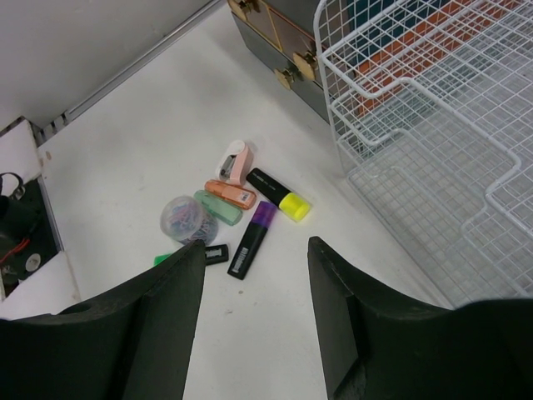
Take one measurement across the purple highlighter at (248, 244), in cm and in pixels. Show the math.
Actual size ≈ 10.5 cm
Edge pixels: (233, 276), (270, 202)
Size in pixels = √((270 − 233)² + (276 − 202)²) = 83 px
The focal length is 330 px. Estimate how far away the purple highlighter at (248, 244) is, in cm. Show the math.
Distance from the camera = focal length × actual size ÷ size in pixels = 330 × 10.5 ÷ 83 = 41.7 cm
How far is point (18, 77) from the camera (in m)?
0.687
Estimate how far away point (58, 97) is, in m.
0.757
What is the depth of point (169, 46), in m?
0.688
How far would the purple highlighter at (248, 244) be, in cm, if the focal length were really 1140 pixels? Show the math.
Distance from the camera = focal length × actual size ÷ size in pixels = 1140 × 10.5 ÷ 83 = 144.2 cm
